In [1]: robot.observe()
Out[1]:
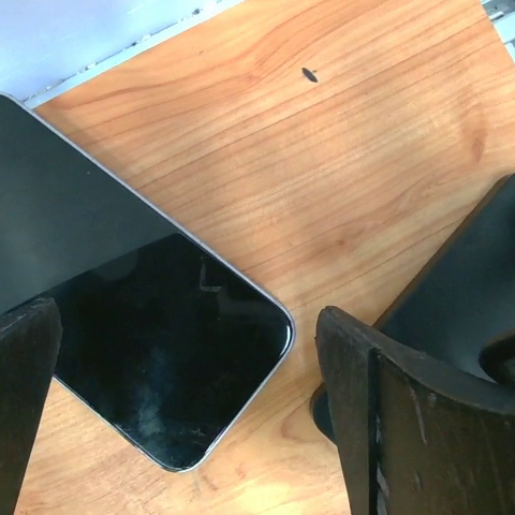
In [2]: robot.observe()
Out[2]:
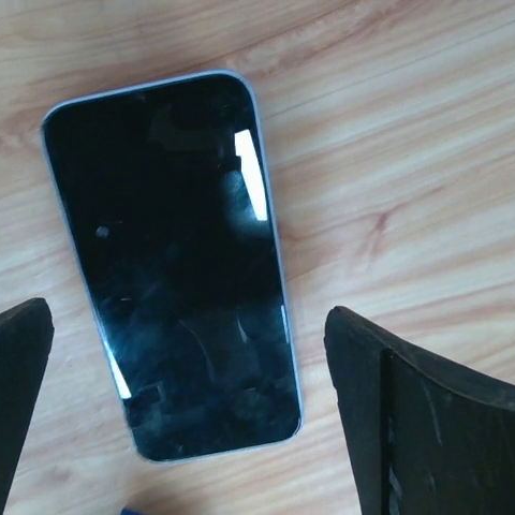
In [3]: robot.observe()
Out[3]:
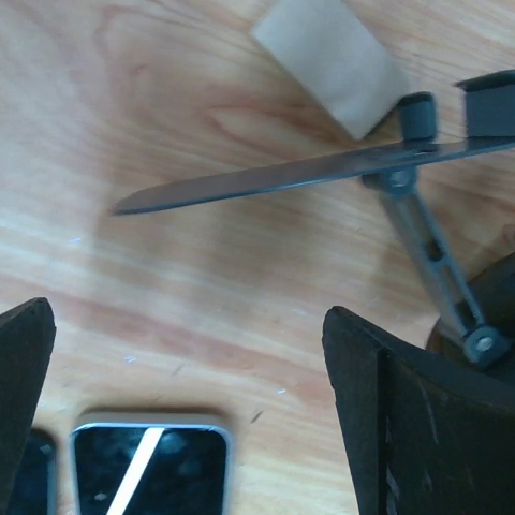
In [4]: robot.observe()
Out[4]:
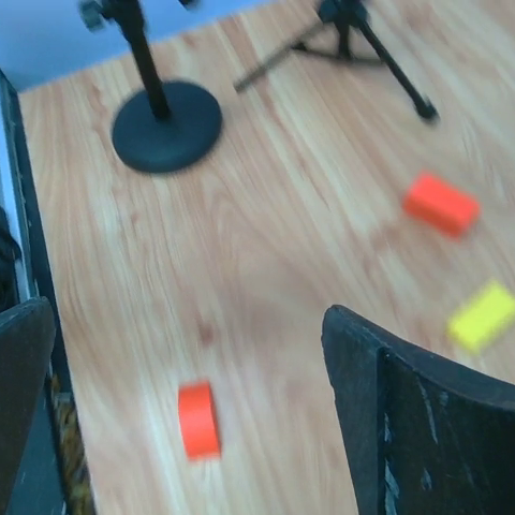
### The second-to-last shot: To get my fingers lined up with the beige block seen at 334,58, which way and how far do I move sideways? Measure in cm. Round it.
Right: 5 cm.

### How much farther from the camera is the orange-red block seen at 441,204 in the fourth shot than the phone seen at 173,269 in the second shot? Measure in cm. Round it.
19 cm.

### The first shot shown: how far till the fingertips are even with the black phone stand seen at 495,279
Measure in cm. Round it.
1 cm.

